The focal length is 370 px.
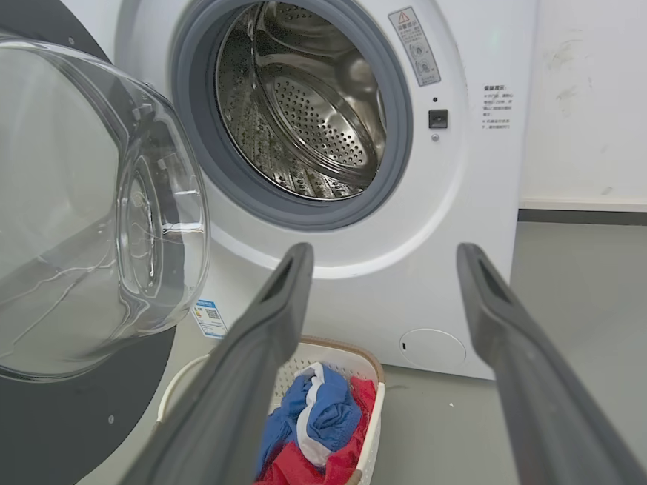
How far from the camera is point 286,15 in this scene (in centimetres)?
74.9

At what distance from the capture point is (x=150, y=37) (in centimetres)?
50.2

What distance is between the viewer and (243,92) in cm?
79.2

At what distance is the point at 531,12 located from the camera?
306 mm

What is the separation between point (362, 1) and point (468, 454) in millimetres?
638

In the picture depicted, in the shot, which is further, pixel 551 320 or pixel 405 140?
pixel 551 320

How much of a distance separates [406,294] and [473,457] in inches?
10.79

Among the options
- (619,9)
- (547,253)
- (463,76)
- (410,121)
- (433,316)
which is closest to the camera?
(463,76)

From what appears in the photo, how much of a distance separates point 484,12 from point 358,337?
20.58 inches

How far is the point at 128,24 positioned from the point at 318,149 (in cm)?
46.7

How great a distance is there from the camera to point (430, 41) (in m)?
0.370

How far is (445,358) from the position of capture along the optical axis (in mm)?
617

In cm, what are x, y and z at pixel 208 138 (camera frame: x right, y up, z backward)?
(-17.2, 15.7, -58.2)

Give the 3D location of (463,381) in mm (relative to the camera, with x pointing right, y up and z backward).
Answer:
(257, -258, -652)

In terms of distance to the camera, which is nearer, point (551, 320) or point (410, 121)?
point (410, 121)

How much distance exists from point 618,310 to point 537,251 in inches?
9.95

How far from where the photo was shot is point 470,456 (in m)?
0.547

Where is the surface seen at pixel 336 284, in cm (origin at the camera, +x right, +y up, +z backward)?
(2.1, -6.8, -60.3)

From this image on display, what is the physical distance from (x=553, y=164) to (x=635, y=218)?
0.288 metres

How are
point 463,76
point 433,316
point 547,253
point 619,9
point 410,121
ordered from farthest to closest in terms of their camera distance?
point 547,253 → point 619,9 → point 433,316 → point 410,121 → point 463,76

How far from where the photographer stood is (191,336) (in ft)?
2.929

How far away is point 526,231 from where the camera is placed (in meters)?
0.977
